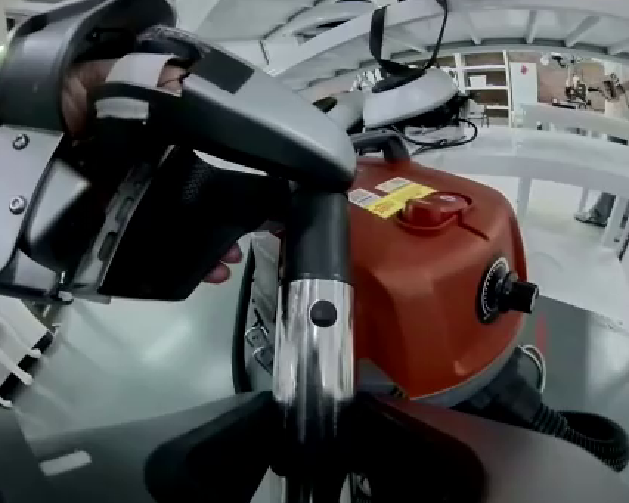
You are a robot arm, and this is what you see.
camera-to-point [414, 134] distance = 57 cm
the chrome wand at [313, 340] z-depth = 9 cm
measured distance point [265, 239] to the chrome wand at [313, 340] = 13 cm
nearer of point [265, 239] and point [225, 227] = point [225, 227]
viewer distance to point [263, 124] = 7 cm
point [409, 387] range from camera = 11 cm
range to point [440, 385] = 11 cm
